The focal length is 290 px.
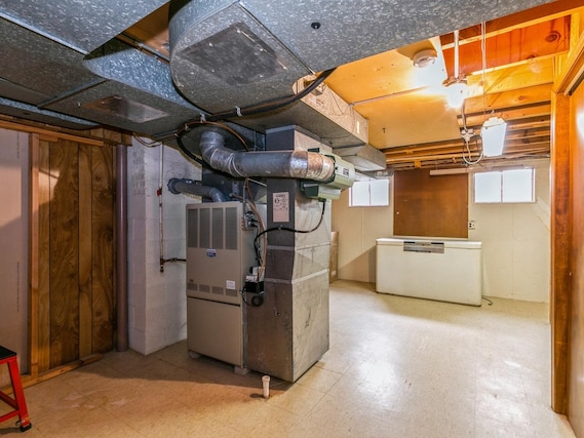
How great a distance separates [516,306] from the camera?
13.7 ft

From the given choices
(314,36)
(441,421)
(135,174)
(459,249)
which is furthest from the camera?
(459,249)

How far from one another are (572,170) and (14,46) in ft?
10.1

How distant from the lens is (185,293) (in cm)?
311

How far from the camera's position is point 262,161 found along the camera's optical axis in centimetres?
212

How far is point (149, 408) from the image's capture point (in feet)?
6.56

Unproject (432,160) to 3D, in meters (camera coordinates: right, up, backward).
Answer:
(2.31, 0.96, -4.60)

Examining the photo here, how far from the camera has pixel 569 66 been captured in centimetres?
157

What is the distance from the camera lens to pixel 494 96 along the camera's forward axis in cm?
222

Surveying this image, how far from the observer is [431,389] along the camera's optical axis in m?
2.19

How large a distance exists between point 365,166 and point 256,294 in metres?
2.53

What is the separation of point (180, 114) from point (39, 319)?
208cm

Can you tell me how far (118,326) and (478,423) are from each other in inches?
123

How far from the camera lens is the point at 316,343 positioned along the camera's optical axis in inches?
101

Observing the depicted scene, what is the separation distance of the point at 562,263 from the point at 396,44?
72.0 inches

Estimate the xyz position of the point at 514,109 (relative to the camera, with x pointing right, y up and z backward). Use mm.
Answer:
(1964, 967, -2455)

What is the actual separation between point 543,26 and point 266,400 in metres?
2.90

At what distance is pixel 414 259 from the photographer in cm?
464

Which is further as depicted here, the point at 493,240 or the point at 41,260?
the point at 493,240

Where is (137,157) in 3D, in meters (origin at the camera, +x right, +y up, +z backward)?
(-1.53, 0.61, -2.88)

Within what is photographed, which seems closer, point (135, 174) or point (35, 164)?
point (35, 164)

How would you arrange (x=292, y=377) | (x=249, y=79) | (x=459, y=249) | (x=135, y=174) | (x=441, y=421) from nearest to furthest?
(x=249, y=79)
(x=441, y=421)
(x=292, y=377)
(x=135, y=174)
(x=459, y=249)

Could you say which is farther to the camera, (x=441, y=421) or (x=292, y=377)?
(x=292, y=377)
